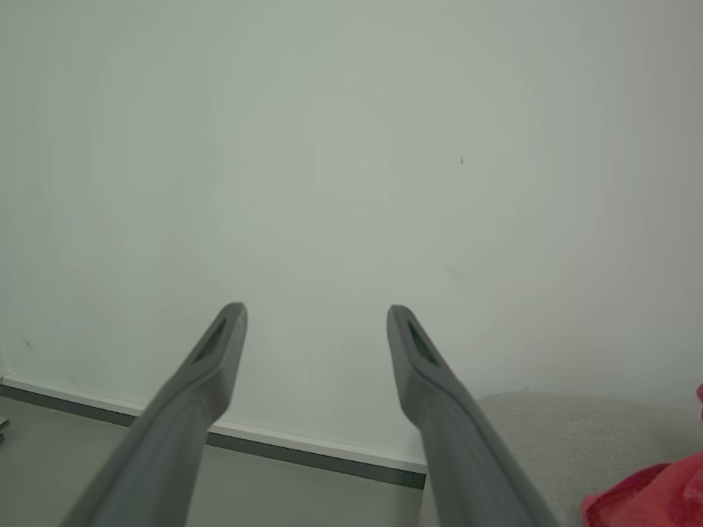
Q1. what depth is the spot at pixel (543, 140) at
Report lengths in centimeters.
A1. Looks like 48.3 centimeters.

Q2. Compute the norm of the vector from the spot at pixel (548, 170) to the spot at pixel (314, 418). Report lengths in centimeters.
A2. 56.9 centimeters or so.

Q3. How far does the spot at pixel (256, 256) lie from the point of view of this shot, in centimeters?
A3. 59.4 centimeters or so.

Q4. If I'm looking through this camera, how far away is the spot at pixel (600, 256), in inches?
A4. Around 20.2 inches.

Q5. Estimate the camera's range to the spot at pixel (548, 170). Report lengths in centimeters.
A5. Roughly 49.2 centimeters from the viewpoint.

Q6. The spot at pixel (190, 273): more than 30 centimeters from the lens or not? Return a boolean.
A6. True

